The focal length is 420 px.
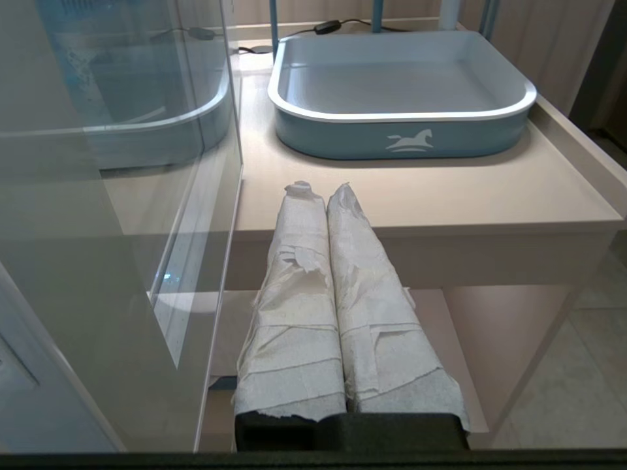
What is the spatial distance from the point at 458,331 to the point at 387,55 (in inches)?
22.84

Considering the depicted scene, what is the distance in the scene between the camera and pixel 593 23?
3.188 ft

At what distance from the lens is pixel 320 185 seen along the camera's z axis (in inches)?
19.57

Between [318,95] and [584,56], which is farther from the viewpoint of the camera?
[584,56]

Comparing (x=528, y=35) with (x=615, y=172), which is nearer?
(x=615, y=172)

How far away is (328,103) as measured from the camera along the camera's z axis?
67.2 cm

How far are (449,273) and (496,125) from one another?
0.187 m

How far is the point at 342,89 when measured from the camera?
2.341ft

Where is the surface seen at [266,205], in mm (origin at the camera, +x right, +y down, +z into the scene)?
(-53, -32, 470)

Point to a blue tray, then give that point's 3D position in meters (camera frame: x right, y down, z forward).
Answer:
(403, 133), at (0.107, -0.122, 0.517)

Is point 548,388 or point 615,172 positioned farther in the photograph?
point 548,388

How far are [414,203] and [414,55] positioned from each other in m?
0.432

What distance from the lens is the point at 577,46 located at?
100.8 centimetres

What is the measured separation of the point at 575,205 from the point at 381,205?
0.673 feet

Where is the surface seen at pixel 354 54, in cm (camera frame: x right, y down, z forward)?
(7.3, -32.8, 77.8)

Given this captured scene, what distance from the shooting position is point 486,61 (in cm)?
69.4

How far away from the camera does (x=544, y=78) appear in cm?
106.2

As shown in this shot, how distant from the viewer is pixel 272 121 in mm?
624
